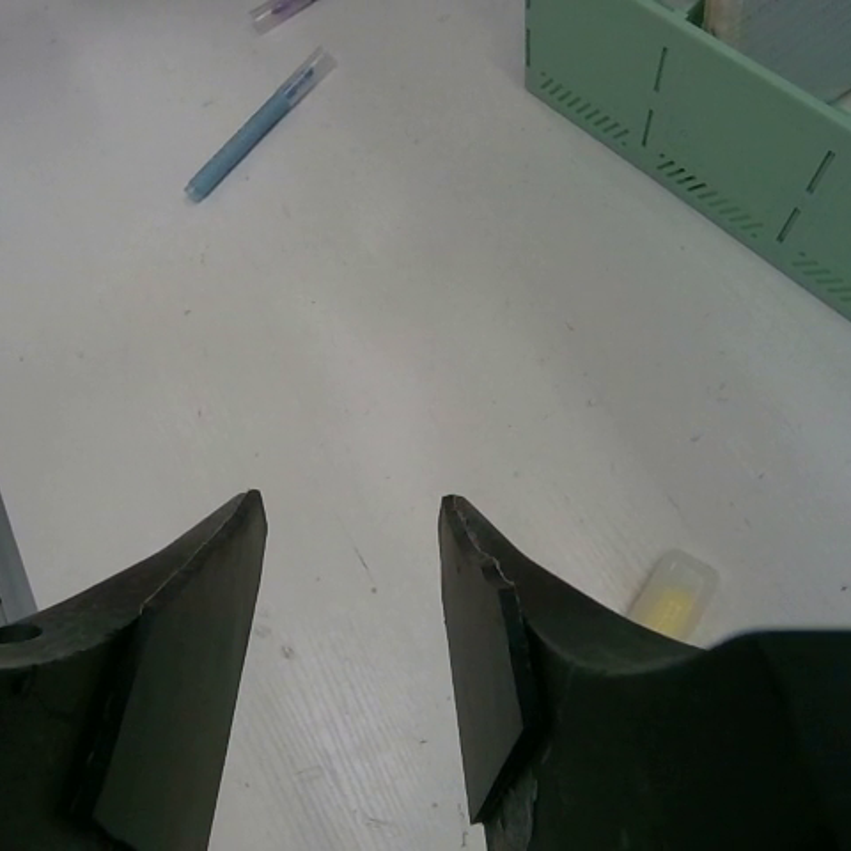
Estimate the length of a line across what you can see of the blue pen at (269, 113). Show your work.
Real span ~ 12.3 cm
Opposite edges: (189, 196), (328, 54)
Span in the image = sqrt((328 - 189)**2 + (196 - 54)**2) = 199 px
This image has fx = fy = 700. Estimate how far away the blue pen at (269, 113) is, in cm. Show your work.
Depth = focal length * real span / span in the image = 700 * 12.3 / 199 = 43.3 cm
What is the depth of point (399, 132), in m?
0.39
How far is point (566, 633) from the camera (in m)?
0.08
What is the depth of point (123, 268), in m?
0.40
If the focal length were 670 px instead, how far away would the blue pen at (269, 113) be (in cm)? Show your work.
Depth = focal length * real span / span in the image = 670 * 12.3 / 199 = 41.4 cm
